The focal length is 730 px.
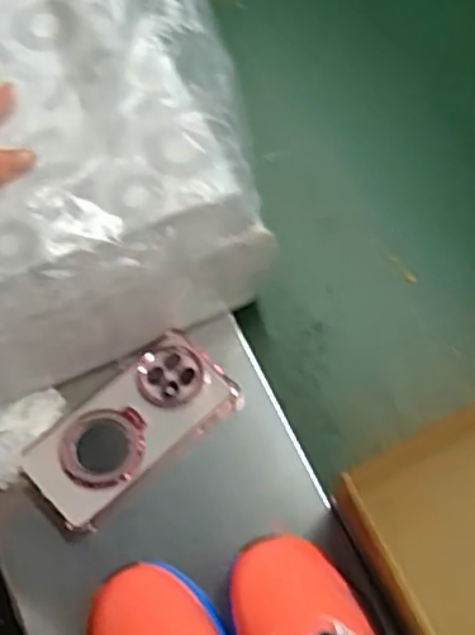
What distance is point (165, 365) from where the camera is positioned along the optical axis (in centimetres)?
57.3

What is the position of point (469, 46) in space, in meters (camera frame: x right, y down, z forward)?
(0.287, -0.327, 0.928)

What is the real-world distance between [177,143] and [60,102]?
8.9 centimetres

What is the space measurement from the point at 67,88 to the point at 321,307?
0.855 ft

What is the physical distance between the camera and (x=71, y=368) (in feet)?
1.873

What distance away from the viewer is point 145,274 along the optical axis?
0.524m

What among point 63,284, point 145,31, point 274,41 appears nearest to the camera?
point 63,284

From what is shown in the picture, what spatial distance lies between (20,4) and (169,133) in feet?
0.547

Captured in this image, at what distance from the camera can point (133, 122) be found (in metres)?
0.540

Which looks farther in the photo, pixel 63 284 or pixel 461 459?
pixel 461 459

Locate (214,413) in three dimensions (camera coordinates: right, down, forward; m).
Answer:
(-0.016, 0.076, 0.560)

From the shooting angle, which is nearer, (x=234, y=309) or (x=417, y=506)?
(x=417, y=506)

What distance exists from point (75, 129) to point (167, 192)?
8.3 cm

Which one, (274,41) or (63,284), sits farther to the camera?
(274,41)

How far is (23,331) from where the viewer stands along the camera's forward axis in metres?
0.511

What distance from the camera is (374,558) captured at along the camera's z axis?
0.459 m

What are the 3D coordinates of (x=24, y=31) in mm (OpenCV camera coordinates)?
(-152, -204, 579)

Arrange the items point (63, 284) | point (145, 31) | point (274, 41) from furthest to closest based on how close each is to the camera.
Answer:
point (274, 41) > point (145, 31) > point (63, 284)

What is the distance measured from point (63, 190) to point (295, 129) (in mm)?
530

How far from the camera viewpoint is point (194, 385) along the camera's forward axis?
0.567m

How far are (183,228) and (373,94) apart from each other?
53.8 cm

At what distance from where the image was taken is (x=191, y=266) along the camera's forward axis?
534mm

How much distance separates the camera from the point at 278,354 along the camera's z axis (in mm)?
609
